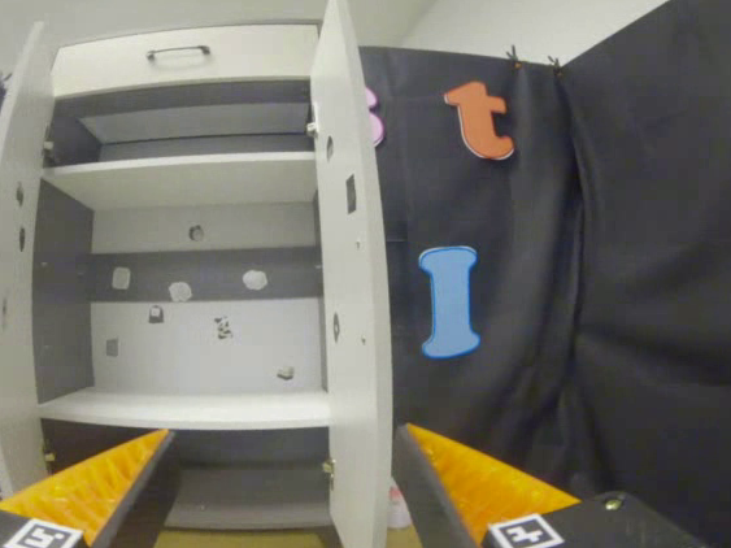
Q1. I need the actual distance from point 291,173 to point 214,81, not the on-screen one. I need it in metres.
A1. 0.240

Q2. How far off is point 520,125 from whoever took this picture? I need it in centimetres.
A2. 114.1

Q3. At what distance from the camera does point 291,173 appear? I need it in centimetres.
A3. 73.7

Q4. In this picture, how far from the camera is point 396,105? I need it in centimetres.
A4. 109.7

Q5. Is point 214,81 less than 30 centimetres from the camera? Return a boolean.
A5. False

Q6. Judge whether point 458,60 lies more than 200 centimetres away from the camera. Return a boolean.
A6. False

